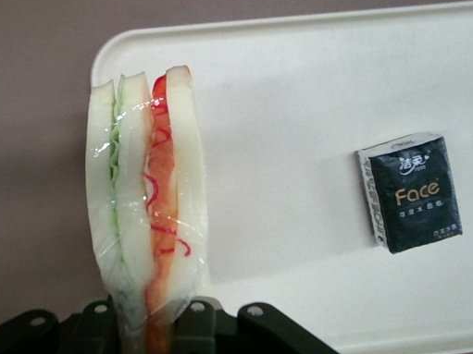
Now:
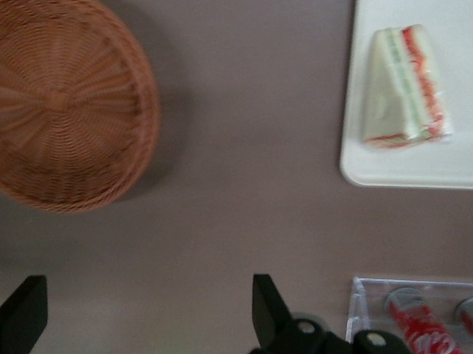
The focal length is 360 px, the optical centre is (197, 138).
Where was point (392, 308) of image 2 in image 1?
out of view
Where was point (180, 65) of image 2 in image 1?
out of view
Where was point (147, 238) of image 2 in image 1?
out of view
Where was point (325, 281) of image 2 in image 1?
out of view
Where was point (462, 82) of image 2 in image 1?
[290, 199]
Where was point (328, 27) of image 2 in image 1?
[58, 132]
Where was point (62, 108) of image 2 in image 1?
out of view
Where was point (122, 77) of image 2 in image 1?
out of view
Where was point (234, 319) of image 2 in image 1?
out of view
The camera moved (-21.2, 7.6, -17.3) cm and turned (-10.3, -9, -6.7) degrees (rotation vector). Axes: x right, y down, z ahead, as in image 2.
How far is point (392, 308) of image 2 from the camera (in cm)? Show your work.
Same point in image 1: out of view, so can't triangulate
Depth ≈ 51.4 cm
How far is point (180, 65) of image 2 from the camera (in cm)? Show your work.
Same point in image 1: out of view, so can't triangulate
Depth ≈ 46.7 cm
